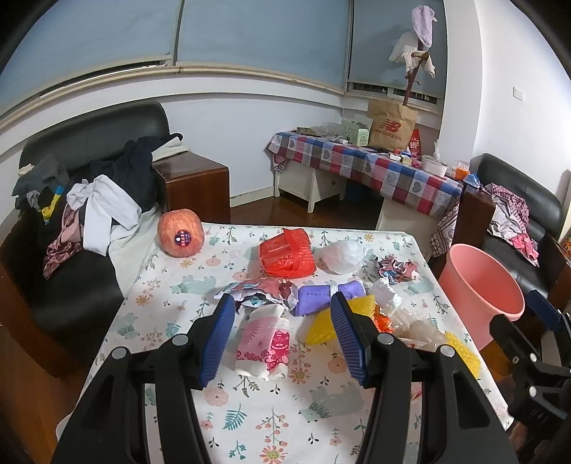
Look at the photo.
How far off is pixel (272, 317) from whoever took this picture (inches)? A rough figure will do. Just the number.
9

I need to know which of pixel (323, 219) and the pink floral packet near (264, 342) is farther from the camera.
pixel (323, 219)

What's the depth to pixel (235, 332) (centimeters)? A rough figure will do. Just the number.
24

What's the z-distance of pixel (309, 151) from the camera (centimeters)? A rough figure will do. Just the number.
139

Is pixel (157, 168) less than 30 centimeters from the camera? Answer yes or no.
no

